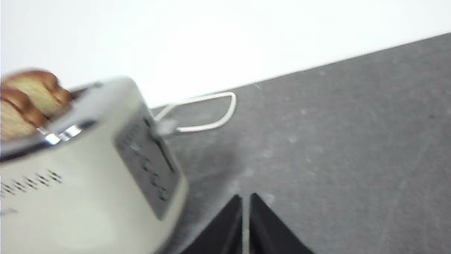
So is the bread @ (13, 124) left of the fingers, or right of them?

left

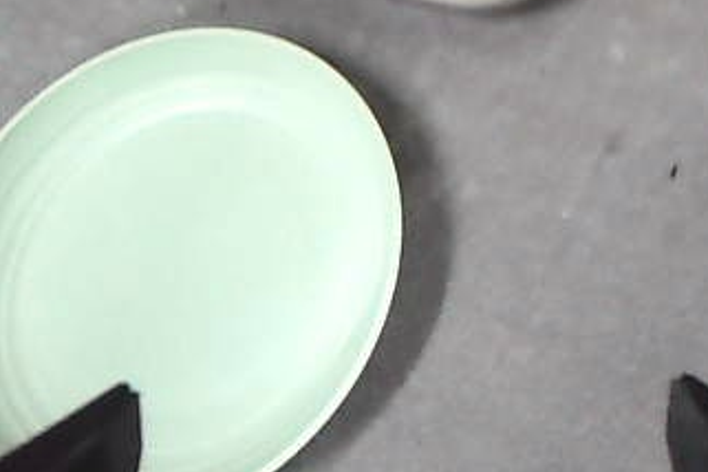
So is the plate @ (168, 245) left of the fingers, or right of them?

left

